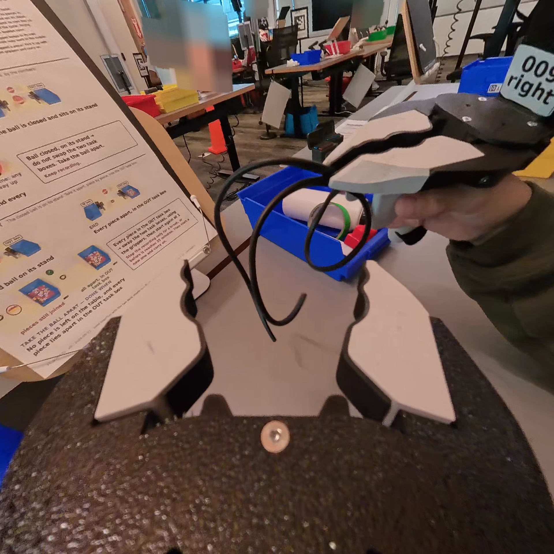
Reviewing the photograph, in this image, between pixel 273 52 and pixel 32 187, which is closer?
pixel 32 187

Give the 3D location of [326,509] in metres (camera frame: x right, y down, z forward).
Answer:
(0.009, 0.040, 0.040)

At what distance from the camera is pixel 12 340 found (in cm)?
24.4

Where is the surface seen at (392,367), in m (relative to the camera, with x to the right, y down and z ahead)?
(0.034, 0.026, 0.067)

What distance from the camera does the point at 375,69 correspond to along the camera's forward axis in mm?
4309

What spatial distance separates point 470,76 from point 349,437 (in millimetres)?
1550

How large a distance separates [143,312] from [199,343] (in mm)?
28

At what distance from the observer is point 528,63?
0.149 m

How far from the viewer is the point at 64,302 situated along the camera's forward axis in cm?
27.3

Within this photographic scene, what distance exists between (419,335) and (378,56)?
5.550m

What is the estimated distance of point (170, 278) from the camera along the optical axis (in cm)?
10.5

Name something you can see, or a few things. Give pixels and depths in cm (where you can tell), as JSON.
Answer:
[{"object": "red block", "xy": [356, 237]}, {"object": "grey table", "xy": [269, 374], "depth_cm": 33.1}, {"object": "green tape roll", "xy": [346, 217], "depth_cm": 44.9}, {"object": "thin black cable", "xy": [216, 209]}, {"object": "leaning board", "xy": [75, 179], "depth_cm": 28.7}, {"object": "white cylinder", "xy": [302, 207], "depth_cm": 52.4}]

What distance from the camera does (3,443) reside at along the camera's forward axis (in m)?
0.252

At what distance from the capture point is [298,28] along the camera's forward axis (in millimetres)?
3171

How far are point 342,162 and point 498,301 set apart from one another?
0.221 meters

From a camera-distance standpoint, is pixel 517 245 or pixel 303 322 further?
pixel 303 322

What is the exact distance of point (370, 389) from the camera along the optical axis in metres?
0.064

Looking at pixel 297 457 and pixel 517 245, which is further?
pixel 517 245
